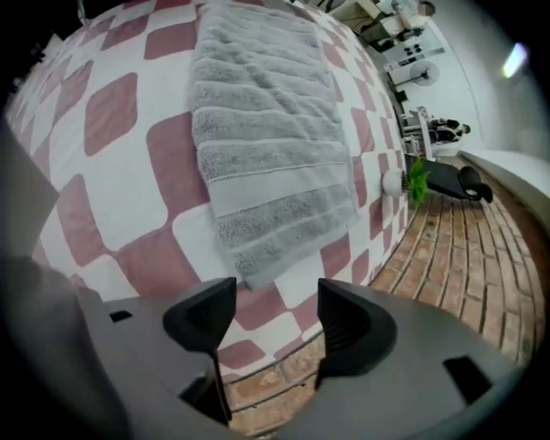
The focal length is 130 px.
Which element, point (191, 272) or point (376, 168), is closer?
point (191, 272)

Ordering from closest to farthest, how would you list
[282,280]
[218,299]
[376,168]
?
[218,299] < [282,280] < [376,168]

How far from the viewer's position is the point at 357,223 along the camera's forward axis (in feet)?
0.656

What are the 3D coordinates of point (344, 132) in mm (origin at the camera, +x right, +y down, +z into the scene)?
(101, -125, 158)

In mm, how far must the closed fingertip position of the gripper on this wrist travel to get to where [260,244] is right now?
34

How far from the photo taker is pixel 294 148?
0.417 feet

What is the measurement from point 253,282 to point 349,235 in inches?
6.40

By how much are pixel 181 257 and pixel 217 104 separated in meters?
0.138

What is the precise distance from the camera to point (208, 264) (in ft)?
0.349

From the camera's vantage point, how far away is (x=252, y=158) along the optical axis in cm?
11.0

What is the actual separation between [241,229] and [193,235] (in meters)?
0.041

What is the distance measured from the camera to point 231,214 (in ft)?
0.362

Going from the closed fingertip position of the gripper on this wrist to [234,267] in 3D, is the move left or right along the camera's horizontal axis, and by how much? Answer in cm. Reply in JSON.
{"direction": "left", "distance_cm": 3.3}

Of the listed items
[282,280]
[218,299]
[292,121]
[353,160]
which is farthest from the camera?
[353,160]

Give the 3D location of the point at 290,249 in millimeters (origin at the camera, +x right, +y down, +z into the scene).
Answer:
(16, 36, 144)

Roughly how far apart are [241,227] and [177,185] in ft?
0.212

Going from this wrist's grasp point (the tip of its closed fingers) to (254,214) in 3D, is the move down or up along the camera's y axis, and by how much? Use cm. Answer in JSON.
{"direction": "up", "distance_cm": 5.6}

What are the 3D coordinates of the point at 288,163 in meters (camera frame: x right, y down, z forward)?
(0.013, -0.055, 0.127)

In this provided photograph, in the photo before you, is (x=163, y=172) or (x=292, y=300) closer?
(x=163, y=172)

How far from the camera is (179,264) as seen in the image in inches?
3.73

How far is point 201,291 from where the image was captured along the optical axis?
0.061 meters

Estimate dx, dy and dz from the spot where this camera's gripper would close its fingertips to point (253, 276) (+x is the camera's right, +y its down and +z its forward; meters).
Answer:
(-0.016, 0.009, 0.022)

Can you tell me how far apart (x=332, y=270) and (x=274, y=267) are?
0.106m

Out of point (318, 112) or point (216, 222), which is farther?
point (318, 112)

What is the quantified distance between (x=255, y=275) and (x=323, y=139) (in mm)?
179

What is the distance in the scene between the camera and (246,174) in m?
0.110

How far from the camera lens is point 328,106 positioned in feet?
0.457
